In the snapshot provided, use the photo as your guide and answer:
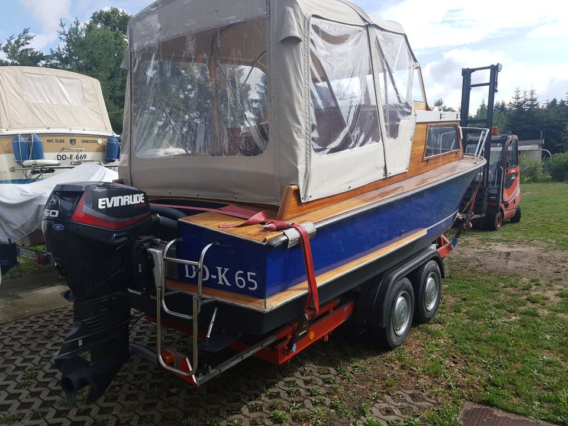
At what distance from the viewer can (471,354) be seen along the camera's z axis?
12.2 feet

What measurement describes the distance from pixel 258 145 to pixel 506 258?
17.9ft

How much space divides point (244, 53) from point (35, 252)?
11.2 ft

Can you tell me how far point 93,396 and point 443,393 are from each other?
2.34 metres

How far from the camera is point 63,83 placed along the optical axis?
25.3 ft

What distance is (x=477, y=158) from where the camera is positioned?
225 inches

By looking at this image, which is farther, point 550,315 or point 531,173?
point 531,173

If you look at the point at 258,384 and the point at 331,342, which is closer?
the point at 258,384

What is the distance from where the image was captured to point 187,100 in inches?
134

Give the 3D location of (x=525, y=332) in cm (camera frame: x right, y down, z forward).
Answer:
(223, 111, 409)

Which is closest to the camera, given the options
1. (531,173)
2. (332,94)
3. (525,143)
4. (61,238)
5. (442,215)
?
(61,238)

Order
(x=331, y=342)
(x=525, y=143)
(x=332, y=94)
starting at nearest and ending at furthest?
(x=332, y=94) → (x=331, y=342) → (x=525, y=143)

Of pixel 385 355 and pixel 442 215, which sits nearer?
pixel 385 355

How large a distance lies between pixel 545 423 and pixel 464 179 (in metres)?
2.90

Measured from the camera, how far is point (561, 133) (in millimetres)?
42688

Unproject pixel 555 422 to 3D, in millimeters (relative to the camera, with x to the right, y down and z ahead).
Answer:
(1746, 1347, 2846)

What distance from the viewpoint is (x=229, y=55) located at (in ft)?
10.4

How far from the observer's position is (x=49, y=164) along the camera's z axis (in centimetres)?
642

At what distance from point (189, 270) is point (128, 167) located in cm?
151

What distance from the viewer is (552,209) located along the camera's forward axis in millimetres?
11938

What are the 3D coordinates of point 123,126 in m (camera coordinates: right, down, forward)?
(-1.39, -0.75, 3.86)

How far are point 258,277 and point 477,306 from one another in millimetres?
3361

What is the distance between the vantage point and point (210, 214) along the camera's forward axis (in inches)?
111
